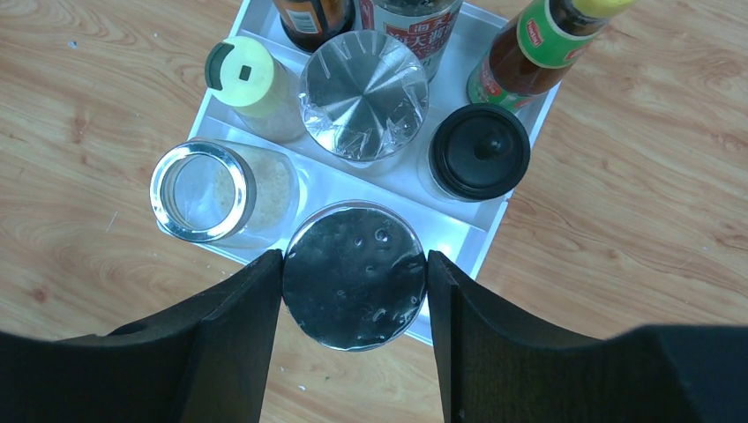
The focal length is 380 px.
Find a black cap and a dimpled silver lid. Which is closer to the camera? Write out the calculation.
Black cap: at (478, 151), depth ~ 23.7 cm
Dimpled silver lid: at (355, 292), depth ~ 13.9 cm
Depths: 13.9 < 23.7
Closer to the camera: dimpled silver lid
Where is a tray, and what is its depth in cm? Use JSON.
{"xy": [445, 231], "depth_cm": 35.1}
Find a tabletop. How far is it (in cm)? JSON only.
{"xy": [617, 221], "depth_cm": 34.7}
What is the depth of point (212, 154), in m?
0.251
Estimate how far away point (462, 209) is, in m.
0.348
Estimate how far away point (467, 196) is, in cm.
24.7
